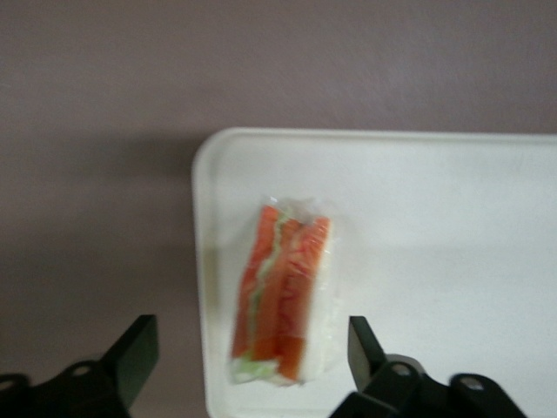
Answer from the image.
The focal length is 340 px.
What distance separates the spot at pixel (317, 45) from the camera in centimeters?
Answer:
About 22.2 centimeters.
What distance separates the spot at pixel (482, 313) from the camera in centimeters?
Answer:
About 27.4 centimeters.
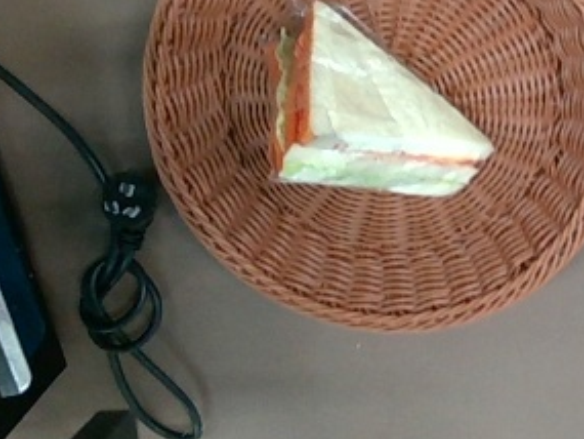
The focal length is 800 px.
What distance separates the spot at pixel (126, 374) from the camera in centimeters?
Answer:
About 66.7 centimeters.
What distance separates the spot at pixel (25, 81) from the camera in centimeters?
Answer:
About 58.1 centimeters.
